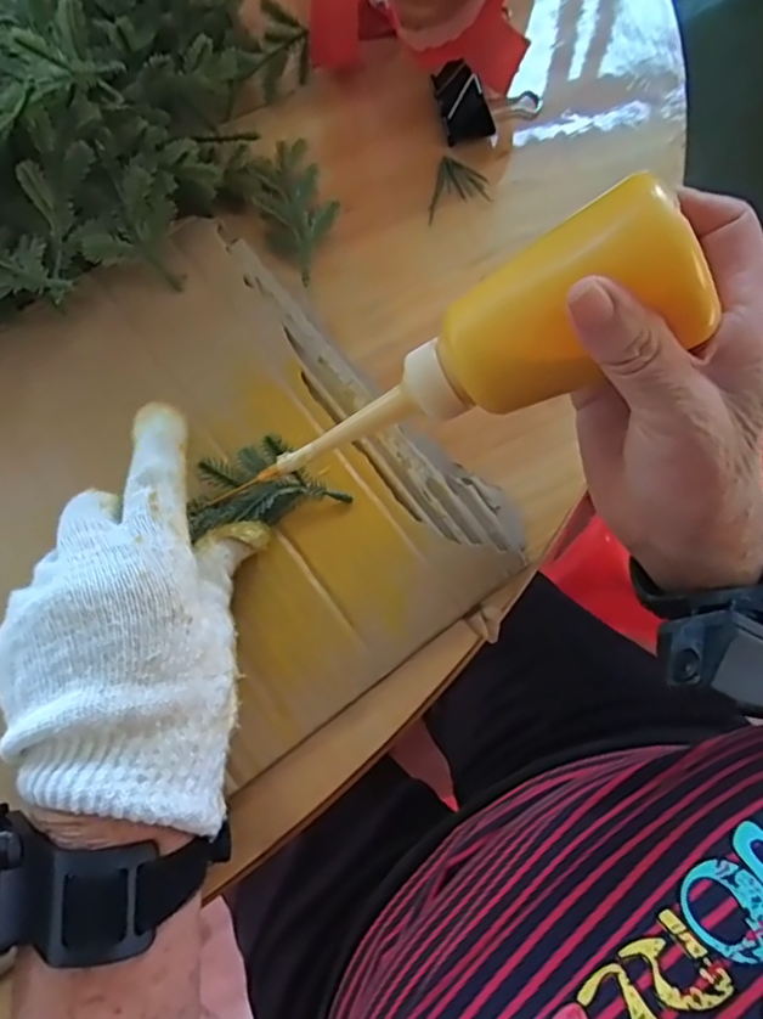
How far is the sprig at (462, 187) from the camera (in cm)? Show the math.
Endpoints: (429, 223), (486, 177)
Real span ≈ 4.1 cm
Span in pixels = √((486 − 429)² + (223 − 177)²) = 73 px
Focal length ≈ 680 px
Distance from the camera = focal length × real span ÷ span in pixels = 680 × 4.1 ÷ 73 = 38.2 cm
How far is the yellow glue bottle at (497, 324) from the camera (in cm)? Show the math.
Endpoints: (277, 470), (674, 197)
Real span ≈ 17.2 cm
Span in pixels = √((674 − 277)² + (470 − 197)²) = 482 px
Distance from the camera = focal length × real span ÷ span in pixels = 680 × 17.2 ÷ 482 = 24.3 cm
